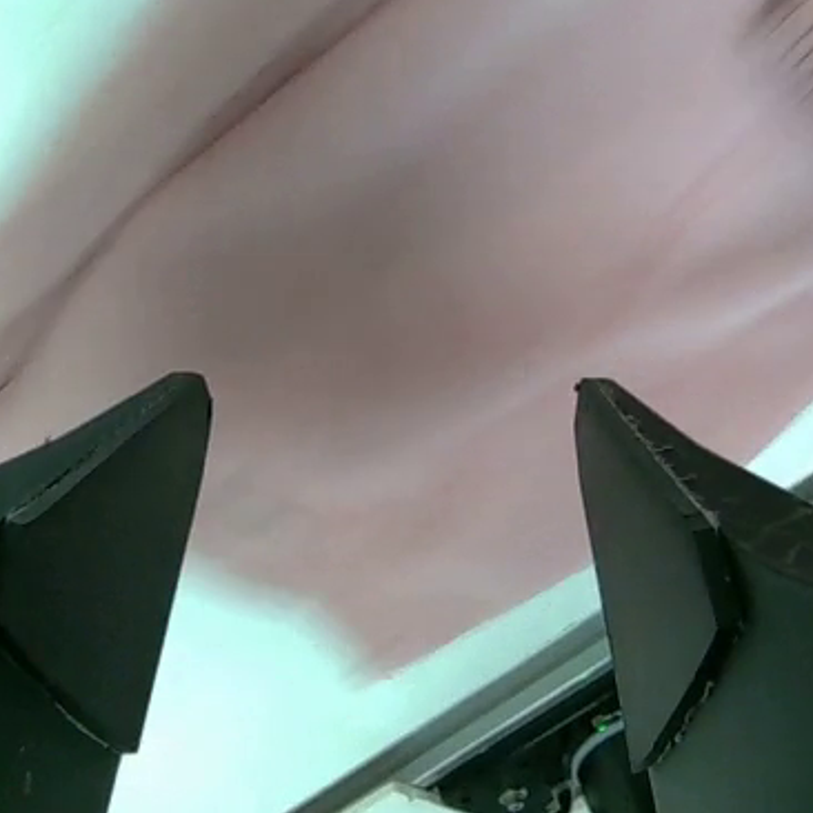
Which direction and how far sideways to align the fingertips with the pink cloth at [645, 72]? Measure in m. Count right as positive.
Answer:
0.066
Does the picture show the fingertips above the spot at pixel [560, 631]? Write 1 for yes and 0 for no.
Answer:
1
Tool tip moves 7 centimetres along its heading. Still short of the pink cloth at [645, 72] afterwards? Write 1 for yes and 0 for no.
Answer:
1
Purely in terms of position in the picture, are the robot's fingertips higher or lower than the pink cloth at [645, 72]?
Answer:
lower
